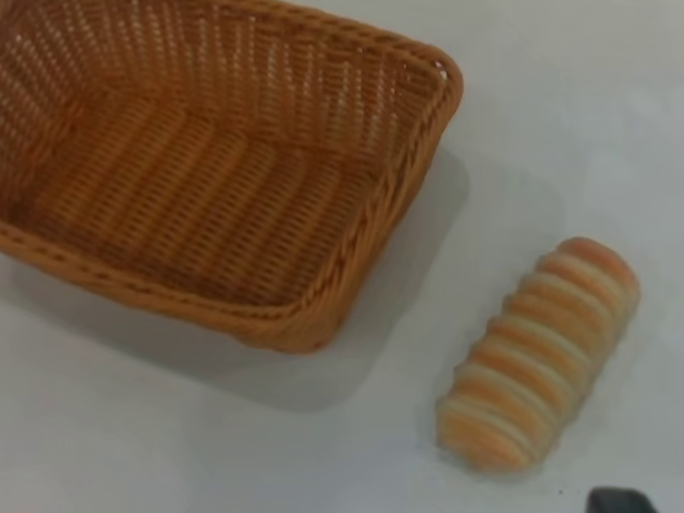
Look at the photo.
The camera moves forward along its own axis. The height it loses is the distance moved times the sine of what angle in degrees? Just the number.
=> 55
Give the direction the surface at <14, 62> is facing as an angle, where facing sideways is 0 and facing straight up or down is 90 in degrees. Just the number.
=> 4
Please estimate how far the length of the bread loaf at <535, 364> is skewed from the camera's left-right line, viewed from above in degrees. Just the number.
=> 55
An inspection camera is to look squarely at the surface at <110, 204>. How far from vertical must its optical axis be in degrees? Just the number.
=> 4
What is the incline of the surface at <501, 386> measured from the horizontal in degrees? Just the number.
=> 8
